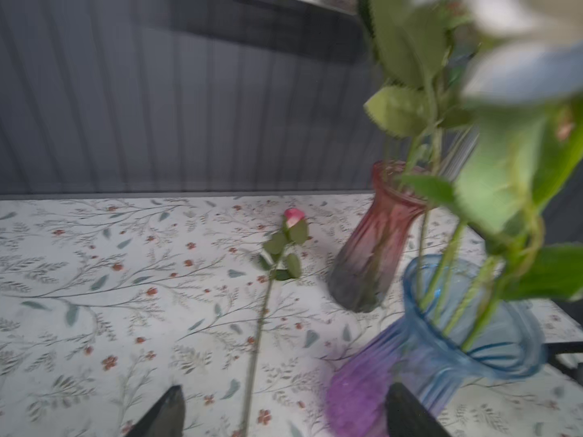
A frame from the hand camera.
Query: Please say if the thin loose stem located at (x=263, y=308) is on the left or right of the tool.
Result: left
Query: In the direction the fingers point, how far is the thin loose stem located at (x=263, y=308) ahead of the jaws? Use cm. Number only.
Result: 28.1
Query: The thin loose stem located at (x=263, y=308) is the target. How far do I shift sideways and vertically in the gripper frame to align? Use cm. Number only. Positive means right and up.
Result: [-3.0, -18.8]
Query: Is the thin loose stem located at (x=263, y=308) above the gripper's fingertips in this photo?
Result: yes
